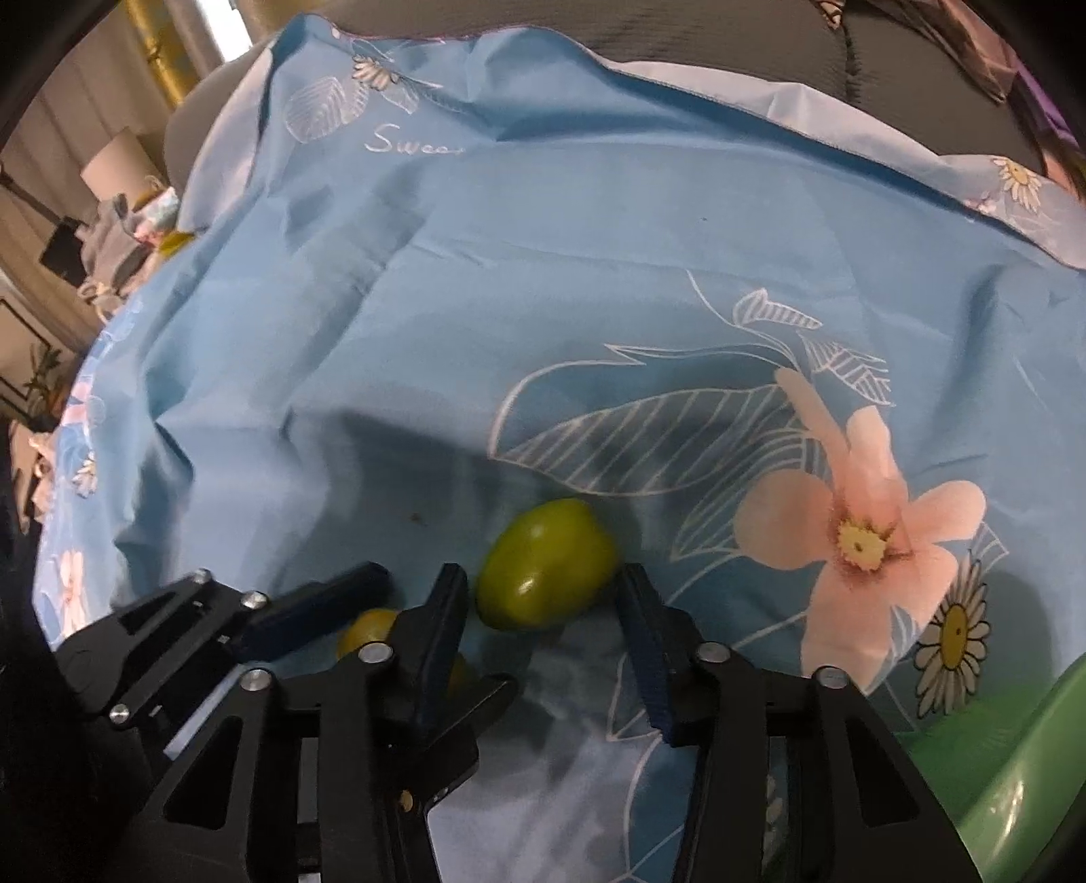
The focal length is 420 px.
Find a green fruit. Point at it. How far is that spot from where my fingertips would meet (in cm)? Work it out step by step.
Where the fingertips would meet: at (544, 581), depth ≈ 12.9 cm
Green fruit: at (548, 568), depth ≈ 10.4 cm
Ahead = object depth − fingertip depth = 10.4 − 12.9 = -2.5 cm
Right of the fingertips ≈ 0.1 cm
Down from the fingertips ≈ -1.0 cm
Total distance = √(ahead² + right² + down²) = √((-2.5)² + 0.1² + (-1.0)²) = 2.7 cm
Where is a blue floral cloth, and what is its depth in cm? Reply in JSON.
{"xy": [480, 280], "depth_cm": 17.6}
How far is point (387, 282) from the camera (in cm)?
18.2
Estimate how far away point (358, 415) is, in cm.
13.7
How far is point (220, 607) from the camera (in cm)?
9.5
